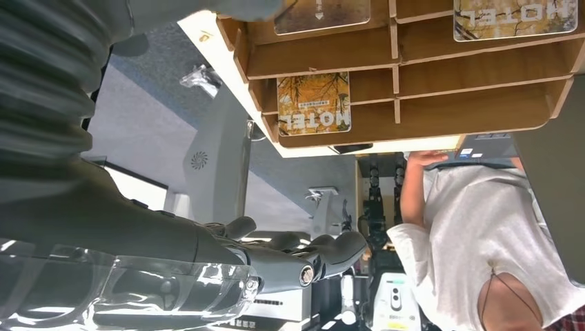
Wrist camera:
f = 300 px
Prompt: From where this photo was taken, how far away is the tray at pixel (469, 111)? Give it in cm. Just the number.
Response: 21

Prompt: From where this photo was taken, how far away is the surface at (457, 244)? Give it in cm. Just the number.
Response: 92

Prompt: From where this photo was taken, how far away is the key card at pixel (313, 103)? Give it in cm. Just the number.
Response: 22

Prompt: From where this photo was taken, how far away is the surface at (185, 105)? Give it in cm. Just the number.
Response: 186

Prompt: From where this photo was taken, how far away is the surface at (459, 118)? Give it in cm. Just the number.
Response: 22

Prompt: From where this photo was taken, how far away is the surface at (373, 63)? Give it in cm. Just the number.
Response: 19

